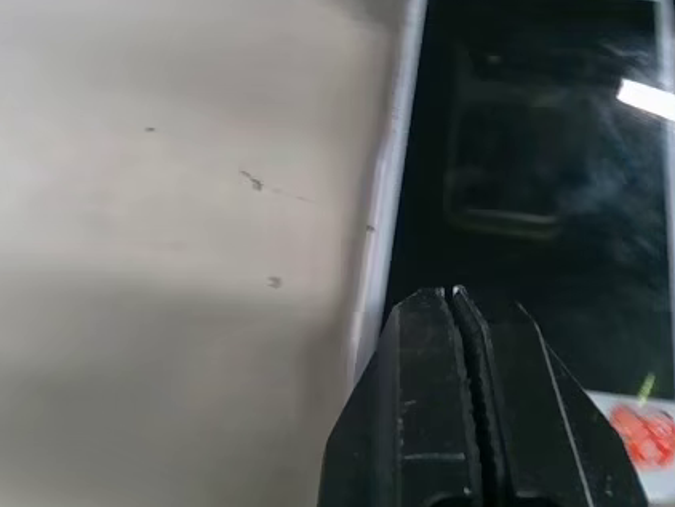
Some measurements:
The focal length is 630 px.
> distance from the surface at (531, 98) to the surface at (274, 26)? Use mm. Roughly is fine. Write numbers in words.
sixty-one millimetres
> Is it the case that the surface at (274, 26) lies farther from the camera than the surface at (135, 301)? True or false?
true
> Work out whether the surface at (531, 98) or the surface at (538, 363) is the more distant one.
the surface at (531, 98)
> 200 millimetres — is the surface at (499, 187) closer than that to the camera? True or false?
true
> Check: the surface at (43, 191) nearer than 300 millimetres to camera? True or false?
true
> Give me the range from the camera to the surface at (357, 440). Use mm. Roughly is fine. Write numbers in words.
sixty-four millimetres
